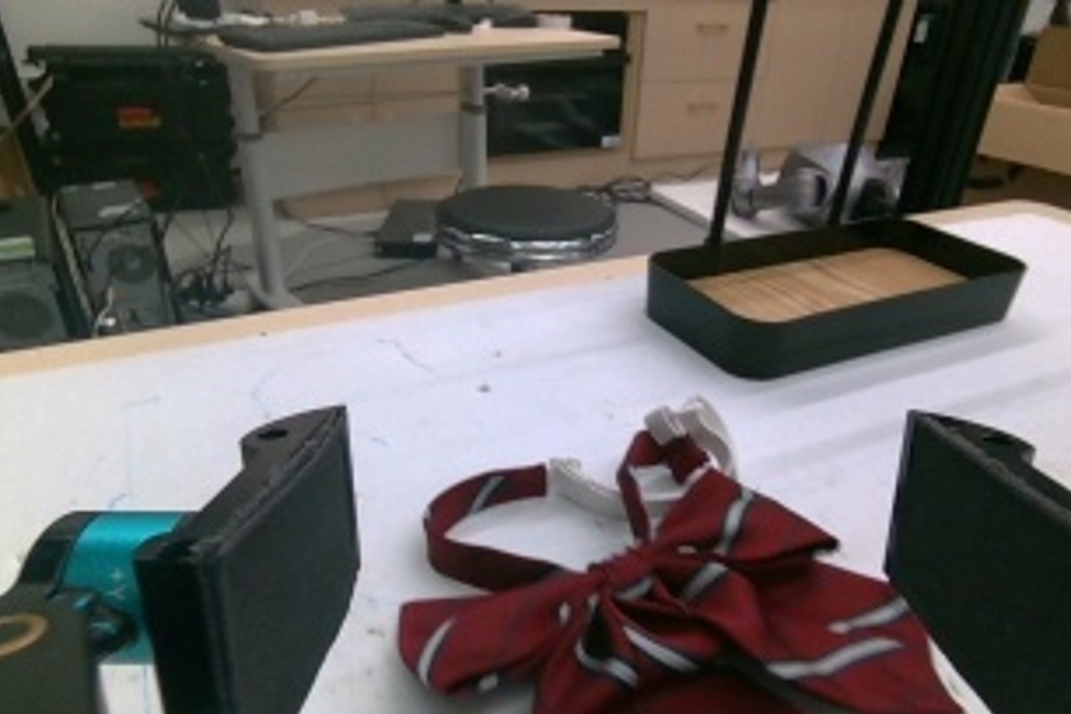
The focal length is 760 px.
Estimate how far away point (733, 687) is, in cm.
20.6
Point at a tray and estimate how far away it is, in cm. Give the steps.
Position in the image: (782, 292)
Opposite edges: (660, 322), (1024, 269)
Span in pixels = √((1024 − 660)² + (322 − 269)²) = 368 px
Actual span ≈ 20.5 cm
Depth = focal length × actual span / span in pixels = 760 × 20.5 / 368 = 42.3 cm
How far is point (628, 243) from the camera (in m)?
2.44
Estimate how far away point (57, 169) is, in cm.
227.6
